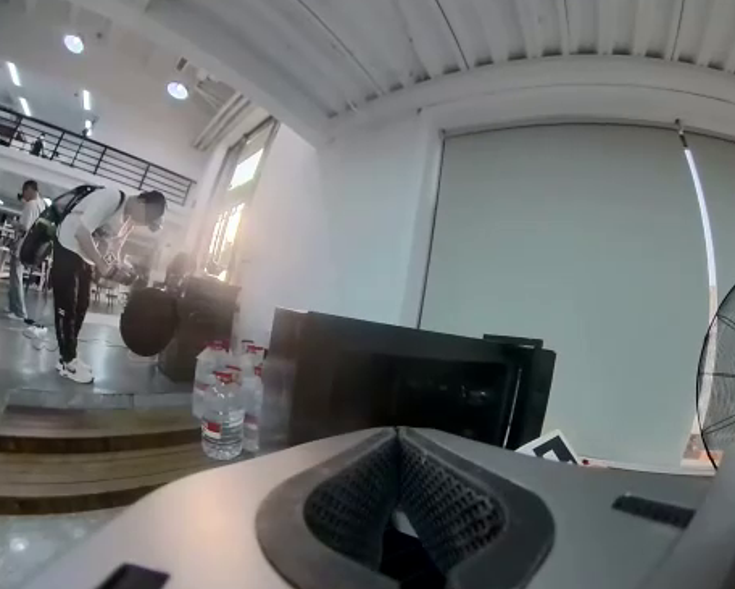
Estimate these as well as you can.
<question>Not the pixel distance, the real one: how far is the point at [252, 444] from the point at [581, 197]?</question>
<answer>Around 2.73 m, point to point.</answer>
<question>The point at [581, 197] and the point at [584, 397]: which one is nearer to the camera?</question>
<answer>It's the point at [584, 397].</answer>
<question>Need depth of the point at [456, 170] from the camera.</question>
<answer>1.75 m or so.</answer>
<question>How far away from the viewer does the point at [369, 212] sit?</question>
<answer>Around 1.87 m.</answer>
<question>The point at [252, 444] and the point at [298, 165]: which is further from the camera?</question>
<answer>It's the point at [298, 165].</answer>
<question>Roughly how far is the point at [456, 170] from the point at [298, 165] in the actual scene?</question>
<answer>Around 1.82 m, point to point.</answer>
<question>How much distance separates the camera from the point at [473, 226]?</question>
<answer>The point at [473, 226] sits about 1.59 m away.</answer>
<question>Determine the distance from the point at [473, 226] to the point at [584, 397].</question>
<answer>Close to 1.32 m.</answer>
